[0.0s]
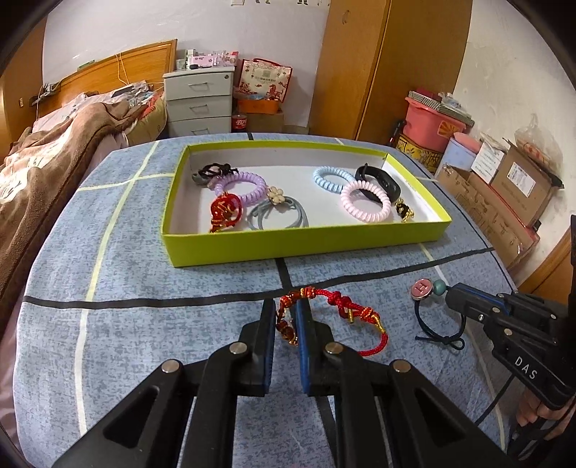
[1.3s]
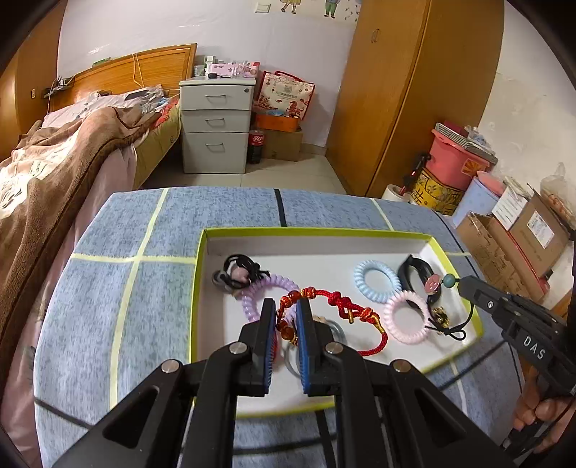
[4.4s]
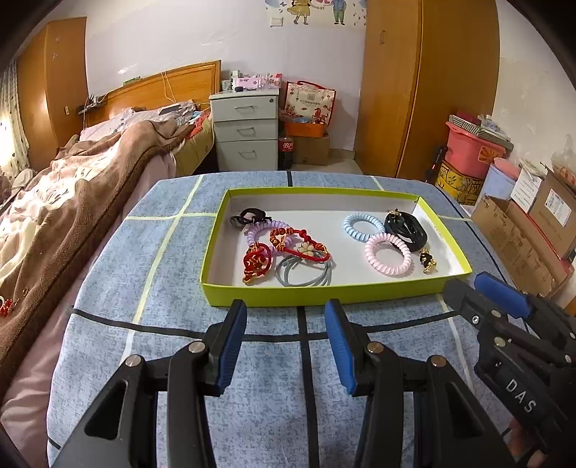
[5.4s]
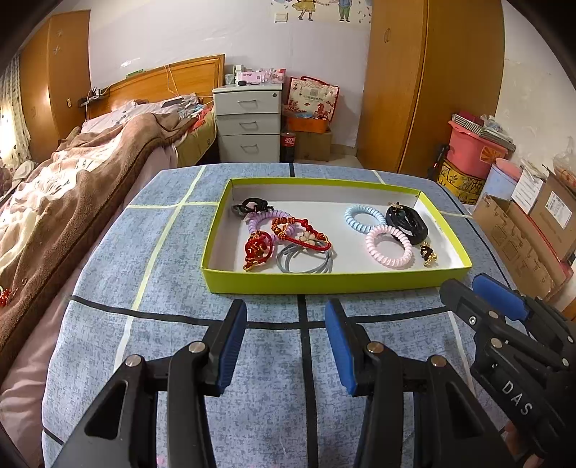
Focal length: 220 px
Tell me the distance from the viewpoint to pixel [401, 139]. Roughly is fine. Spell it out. eighty-six centimetres
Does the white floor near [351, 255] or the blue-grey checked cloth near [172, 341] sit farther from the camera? the white floor
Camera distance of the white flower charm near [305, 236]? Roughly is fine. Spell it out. twenty-two centimetres
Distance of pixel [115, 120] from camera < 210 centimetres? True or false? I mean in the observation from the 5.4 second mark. true
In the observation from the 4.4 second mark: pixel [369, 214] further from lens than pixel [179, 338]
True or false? true
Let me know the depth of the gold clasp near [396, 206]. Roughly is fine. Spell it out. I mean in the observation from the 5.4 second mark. twenty-six centimetres
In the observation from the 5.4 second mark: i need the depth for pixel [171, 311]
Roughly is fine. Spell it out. seventeen centimetres
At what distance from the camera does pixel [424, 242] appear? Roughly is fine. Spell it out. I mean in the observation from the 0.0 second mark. twenty-one centimetres
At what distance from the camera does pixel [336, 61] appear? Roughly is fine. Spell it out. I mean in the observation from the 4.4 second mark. one hundred fifteen centimetres
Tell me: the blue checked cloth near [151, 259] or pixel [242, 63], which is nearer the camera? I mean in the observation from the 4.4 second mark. the blue checked cloth near [151, 259]
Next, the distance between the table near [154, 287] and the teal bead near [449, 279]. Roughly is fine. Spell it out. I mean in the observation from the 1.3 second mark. twenty-six centimetres
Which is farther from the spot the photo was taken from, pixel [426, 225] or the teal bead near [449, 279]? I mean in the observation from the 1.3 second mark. pixel [426, 225]
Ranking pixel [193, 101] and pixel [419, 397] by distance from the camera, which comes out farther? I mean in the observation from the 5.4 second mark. pixel [193, 101]
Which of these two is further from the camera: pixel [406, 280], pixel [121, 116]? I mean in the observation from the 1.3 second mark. pixel [121, 116]
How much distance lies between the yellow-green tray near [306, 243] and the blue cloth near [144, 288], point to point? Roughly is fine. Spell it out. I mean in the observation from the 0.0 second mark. twelve centimetres
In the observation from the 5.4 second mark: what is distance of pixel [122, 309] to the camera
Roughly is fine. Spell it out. sixteen centimetres
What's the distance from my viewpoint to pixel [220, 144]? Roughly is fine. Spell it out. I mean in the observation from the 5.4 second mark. one hundred twenty-one centimetres
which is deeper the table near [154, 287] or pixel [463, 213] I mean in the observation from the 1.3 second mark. pixel [463, 213]
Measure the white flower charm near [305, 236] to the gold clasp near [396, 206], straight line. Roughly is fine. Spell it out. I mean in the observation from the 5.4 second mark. fourteen centimetres
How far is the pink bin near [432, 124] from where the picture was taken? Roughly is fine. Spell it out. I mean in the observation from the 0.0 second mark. seventy-two centimetres
